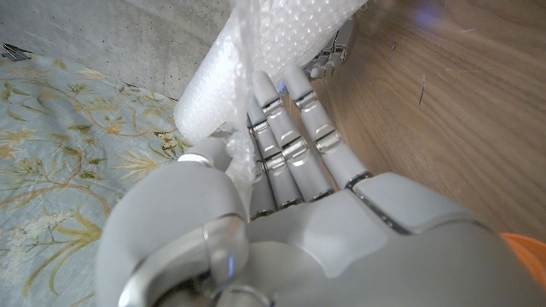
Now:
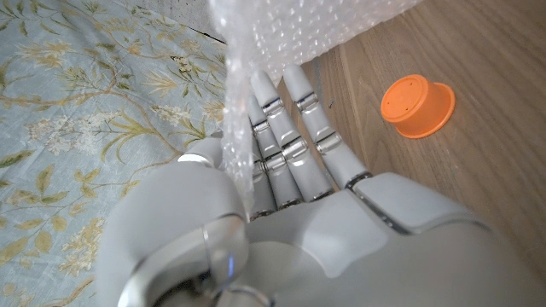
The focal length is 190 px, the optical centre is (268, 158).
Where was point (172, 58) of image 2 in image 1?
[156, 134]
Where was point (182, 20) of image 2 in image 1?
[174, 94]
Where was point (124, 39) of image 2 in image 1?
[105, 118]
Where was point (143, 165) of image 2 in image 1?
[87, 292]
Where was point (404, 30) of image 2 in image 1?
[431, 128]
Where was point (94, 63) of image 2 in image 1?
[58, 150]
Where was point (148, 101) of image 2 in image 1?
[116, 189]
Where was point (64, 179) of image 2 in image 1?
out of view
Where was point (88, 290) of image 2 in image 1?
out of view
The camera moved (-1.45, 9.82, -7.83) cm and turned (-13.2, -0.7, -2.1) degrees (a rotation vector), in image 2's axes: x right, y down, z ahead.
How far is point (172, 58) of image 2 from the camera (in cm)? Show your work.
In image 1: (156, 134)
Lens distortion: small, but non-square pixels can throw off triangulation
Depth by eye ≈ 66.5 cm
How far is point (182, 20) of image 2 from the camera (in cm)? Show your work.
In image 1: (174, 94)
Lens distortion: small, but non-square pixels can throw off triangulation
Depth by eye ≈ 80.7 cm
